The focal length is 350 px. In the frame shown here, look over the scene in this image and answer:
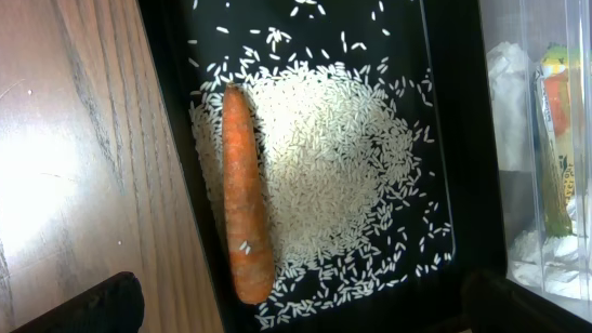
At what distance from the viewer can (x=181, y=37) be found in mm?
205

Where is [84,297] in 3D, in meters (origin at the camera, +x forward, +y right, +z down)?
(0.076, -0.045, 0.028)

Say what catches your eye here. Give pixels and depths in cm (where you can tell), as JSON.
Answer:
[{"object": "orange carrot stick", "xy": [246, 197], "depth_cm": 20.3}, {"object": "clear box", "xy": [520, 79]}, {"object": "yellow wrapper", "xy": [557, 133], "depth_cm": 23.5}, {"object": "shallow black tray", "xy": [168, 68], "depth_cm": 20.5}]

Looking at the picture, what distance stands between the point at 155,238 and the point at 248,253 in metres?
0.062

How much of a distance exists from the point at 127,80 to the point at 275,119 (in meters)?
0.089

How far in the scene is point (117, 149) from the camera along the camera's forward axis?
207 mm

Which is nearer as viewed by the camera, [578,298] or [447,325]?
[578,298]

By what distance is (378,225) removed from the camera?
0.823ft

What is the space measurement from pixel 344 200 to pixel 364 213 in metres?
0.018

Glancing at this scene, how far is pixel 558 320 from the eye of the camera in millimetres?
64

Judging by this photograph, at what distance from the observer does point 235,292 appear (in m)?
0.230

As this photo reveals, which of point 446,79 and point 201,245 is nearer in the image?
point 201,245

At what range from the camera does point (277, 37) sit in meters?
0.219

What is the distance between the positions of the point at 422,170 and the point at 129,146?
19.7 cm

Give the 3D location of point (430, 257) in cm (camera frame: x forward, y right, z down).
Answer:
(26.6, 10.2, 7.0)

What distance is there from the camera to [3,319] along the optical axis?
20.1 cm

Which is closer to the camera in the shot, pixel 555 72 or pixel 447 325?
pixel 555 72

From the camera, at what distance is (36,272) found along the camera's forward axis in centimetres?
20.4
